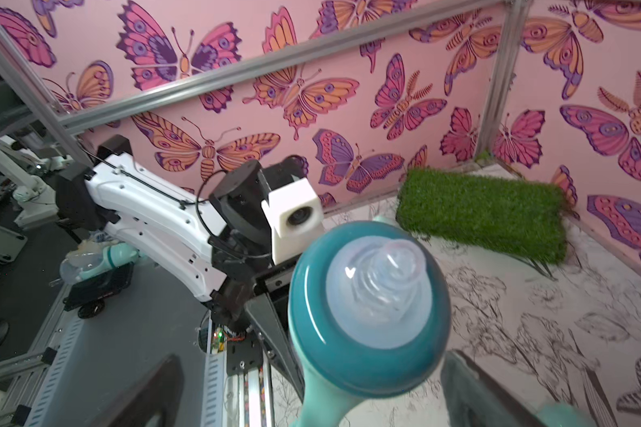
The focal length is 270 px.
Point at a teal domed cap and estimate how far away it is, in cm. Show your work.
Location: (370, 371)
Opposite edges: (288, 309), (450, 309)
Apparent size = 450 − 288 = 162 px
True size ≈ 6.1 cm
Distance = focal length × true size ÷ apparent size = 270 × 6.1 ÷ 162 = 10.2 cm
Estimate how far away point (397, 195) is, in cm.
79.1
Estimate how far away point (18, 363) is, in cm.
62.7
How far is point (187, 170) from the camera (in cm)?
70.9
